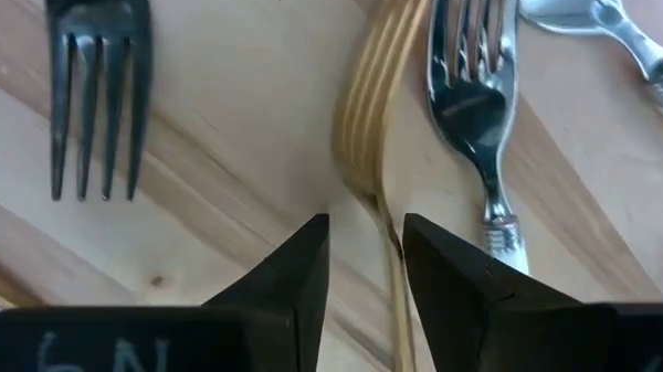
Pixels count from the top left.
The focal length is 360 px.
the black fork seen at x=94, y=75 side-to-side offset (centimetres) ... left by 8
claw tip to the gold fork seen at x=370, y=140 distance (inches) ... 1
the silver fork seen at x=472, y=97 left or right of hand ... right
